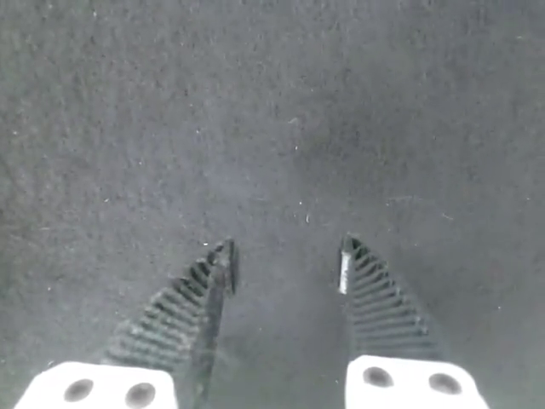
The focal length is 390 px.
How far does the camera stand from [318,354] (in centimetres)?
18.8

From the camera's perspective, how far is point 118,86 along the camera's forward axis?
15.9 cm

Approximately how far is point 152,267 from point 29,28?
11.0cm

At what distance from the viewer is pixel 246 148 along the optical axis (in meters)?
0.17

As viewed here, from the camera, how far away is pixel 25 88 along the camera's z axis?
0.16 meters

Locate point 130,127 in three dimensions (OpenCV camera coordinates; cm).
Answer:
(-5.7, -3.1, 16.3)

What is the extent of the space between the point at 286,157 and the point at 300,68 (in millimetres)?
37

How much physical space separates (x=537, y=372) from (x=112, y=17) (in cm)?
25.8

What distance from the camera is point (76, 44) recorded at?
0.15 m

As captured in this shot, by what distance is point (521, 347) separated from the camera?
7.54 inches

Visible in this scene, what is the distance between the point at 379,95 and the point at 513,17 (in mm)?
63

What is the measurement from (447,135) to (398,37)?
0.05m

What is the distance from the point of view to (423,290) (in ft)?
0.60

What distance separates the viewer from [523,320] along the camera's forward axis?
7.43 inches

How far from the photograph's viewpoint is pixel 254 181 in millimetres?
170

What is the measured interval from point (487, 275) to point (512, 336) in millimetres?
36

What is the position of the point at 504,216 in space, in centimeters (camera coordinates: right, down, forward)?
(10.9, 0.7, 17.8)

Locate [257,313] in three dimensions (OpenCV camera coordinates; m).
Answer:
(-0.004, 0.053, 0.182)
